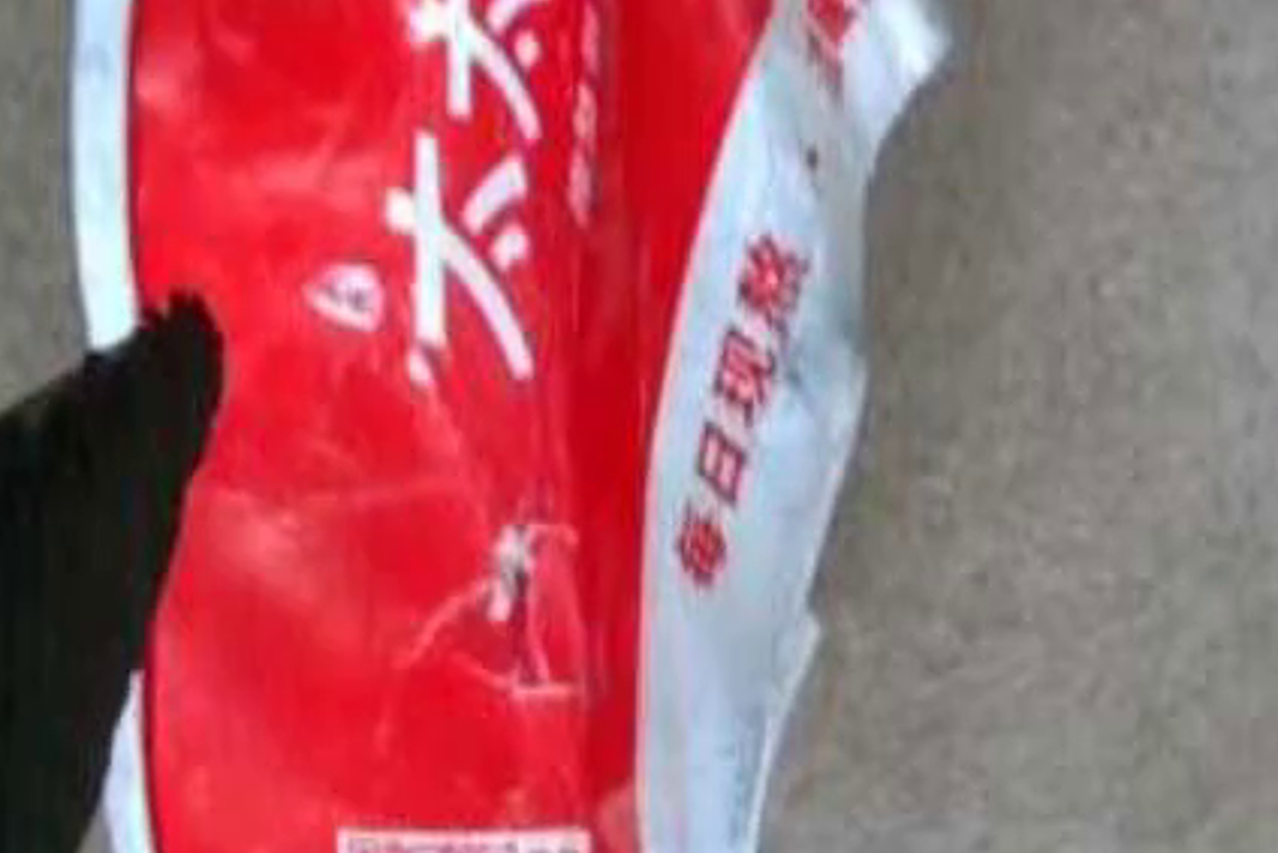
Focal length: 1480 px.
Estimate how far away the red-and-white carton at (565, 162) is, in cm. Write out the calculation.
True size ≈ 9.7 cm
Edge pixels: (72, 155), (877, 167)
Apparent size = sqrt((877 - 72)^2 + (167 - 155)^2) = 805 px
Distance from the camera = focal length * true size / apparent size = 1480 * 9.7 / 805 = 17.8 cm
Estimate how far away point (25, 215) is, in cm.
19.9
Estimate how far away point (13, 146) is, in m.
0.196
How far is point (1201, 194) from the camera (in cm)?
23.2
